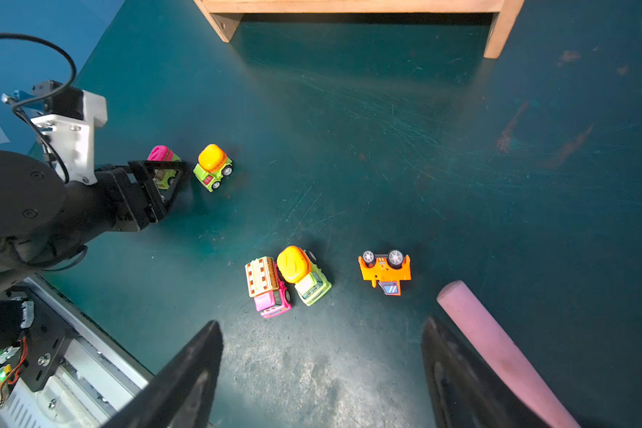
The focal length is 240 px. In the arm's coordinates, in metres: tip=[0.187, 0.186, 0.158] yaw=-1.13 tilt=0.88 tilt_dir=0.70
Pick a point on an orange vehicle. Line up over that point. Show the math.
Orange vehicle: at (384, 271)
Where the gripper would land: (360, 310)
Gap right in the picture ≈ 0.025 m
Gap up in the picture ≈ 0.030 m
Picture right, in the arm's axes = (cos(yaw), sin(yaw)) = (cos(-1.13), sin(-1.13)) = (0.427, -0.904)
Picture up, in the arm's axes = (-sin(yaw), cos(yaw)) = (0.904, 0.427)
Move = gap right · picture right + gap up · picture up = 0.025 · (0.427, -0.904) + 0.030 · (0.904, 0.427) = (0.038, -0.010) m
New position = tip + move = (0.187, 0.186) + (0.038, -0.010) = (0.225, 0.176) m
Length of the move = √(0.038² + (-0.010)²) = 0.039 m
Lined up already (within 0.02 m)? 0.039 ≥ 0.02, so no
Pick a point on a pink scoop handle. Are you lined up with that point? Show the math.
Pink scoop handle: at (494, 351)
Where the gripper would land: (360, 310)
Gap right in the picture ≈ 0.094 m
Gap up in the picture ≈ -0.022 m
Picture right, in the arm's axes = (cos(yaw), sin(yaw)) = (cos(-1.13), sin(-1.13)) = (0.427, -0.904)
Picture up, in the arm's axes = (-sin(yaw), cos(yaw)) = (0.904, 0.427)
Move = gap right · picture right + gap up · picture up = 0.094 · (0.427, -0.904) + (-0.022) · (0.904, 0.427) = (0.020, -0.094) m
New position = tip + move = (0.187, 0.186) + (0.020, -0.094) = (0.207, 0.092) m
Length of the move = √(0.020² + (-0.094)²) = 0.096 m
Lined up (within 0.02 m)? 0.096 ≥ 0.02, so no
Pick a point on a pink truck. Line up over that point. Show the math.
Pink truck: at (267, 286)
Where the gripper would land: (360, 310)
Gap right in the picture ≈ -0.080 m
Gap up in the picture ≈ 0.020 m
Picture right, in the arm's axes = (cos(yaw), sin(yaw)) = (cos(-1.13), sin(-1.13)) = (0.427, -0.904)
Picture up, in the arm's axes = (-sin(yaw), cos(yaw)) = (0.904, 0.427)
Move = gap right · picture right + gap up · picture up = -0.080 · (0.427, -0.904) + 0.020 · (0.904, 0.427) = (-0.016, 0.081) m
New position = tip + move = (0.187, 0.186) + (-0.016, 0.081) = (0.171, 0.267) m
Length of the move = √((-0.016)² + 0.081²) = 0.083 m
Lined up already (within 0.02 m)? 0.083 ≥ 0.02, so no
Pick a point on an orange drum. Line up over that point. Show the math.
Orange drum: at (213, 166)
Where the gripper would land: (360, 310)
Gap right in the picture ≈ -0.162 m
Gap up in the picture ≈ 0.149 m
Picture right, in the arm's axes = (cos(yaw), sin(yaw)) = (cos(-1.13), sin(-1.13)) = (0.427, -0.904)
Picture up, in the arm's axes = (-sin(yaw), cos(yaw)) = (0.904, 0.427)
Move = gap right · picture right + gap up · picture up = -0.162 · (0.427, -0.904) + 0.149 · (0.904, 0.427) = (0.066, 0.210) m
New position = tip + move = (0.187, 0.186) + (0.066, 0.210) = (0.253, 0.396) m
Length of the move = √(0.066² + 0.210²) = 0.220 m
Lined up already (within 0.02 m)? 0.220 ≥ 0.02, so no
